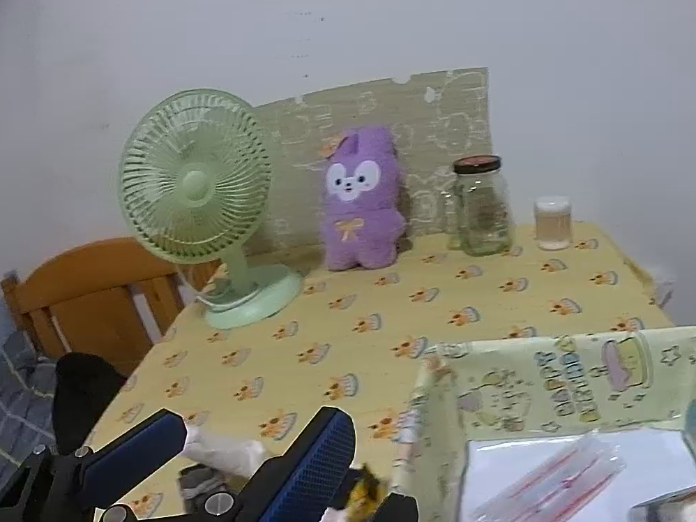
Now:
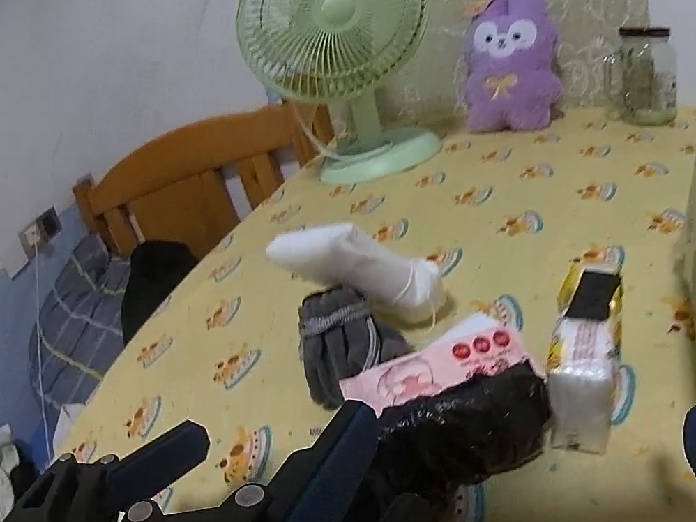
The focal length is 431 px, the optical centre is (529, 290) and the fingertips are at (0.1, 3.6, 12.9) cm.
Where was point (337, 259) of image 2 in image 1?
[192, 453]
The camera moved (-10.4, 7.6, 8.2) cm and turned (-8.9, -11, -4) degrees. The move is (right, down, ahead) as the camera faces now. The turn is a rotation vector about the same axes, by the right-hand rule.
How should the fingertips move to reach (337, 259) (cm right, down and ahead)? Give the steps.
Same point in image 1: (192, 453)
Lens distortion: too large to triangulate
Depth ~ 19.4 cm
Right of the camera ~ -9.3 cm
Down from the camera ~ -1.5 cm
From the fingertips = (right, down, depth) - fingertips = (-9.3, -1.5, 19.4) - (0.1, 3.6, 12.9) = (-9.4, -5.1, 6.5) cm
Would the fingertips close on that exact spot? no
